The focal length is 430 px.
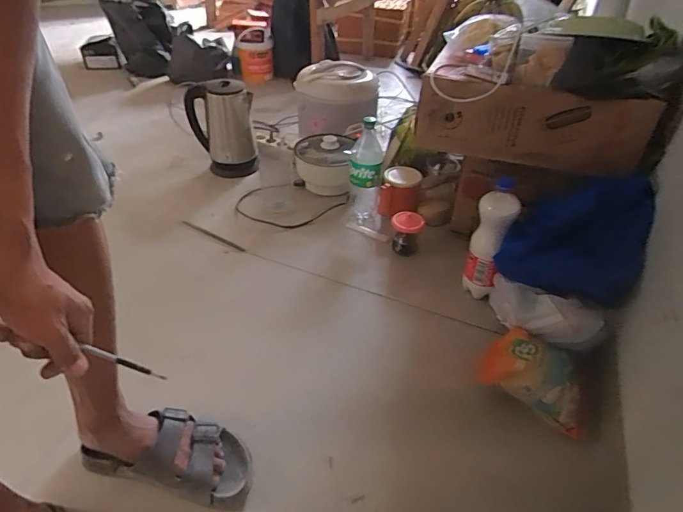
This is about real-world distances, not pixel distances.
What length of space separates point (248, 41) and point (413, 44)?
91.2 cm

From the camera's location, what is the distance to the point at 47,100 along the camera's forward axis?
1.182 ft

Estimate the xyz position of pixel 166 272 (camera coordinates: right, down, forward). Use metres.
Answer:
(-0.427, 0.040, 1.047)

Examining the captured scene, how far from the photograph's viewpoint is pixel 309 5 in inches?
69.96

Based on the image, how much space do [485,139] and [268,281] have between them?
58.1 centimetres

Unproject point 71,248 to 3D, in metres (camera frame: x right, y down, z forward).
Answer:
(-0.295, -0.008, 0.468)

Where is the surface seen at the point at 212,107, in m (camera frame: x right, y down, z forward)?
(-0.369, -0.425, 1.226)

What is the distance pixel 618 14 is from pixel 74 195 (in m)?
1.024

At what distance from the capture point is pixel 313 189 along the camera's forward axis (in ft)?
4.039

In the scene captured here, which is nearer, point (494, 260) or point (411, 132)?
point (494, 260)

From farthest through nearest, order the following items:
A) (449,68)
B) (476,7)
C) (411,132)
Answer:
(411,132) → (476,7) → (449,68)

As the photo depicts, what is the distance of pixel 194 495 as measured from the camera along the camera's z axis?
60.8cm

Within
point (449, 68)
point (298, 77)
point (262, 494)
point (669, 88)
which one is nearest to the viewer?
point (262, 494)

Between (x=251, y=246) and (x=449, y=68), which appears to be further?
(x=251, y=246)

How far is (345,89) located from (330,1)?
763mm

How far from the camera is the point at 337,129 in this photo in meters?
1.339

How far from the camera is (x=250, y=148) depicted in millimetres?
1316

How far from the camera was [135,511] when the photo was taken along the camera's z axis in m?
0.595

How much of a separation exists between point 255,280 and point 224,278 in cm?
8.2

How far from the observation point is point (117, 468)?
2.030 feet

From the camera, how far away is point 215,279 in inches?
40.87

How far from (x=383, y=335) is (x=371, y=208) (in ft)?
1.429

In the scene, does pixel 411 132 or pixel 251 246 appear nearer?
pixel 251 246
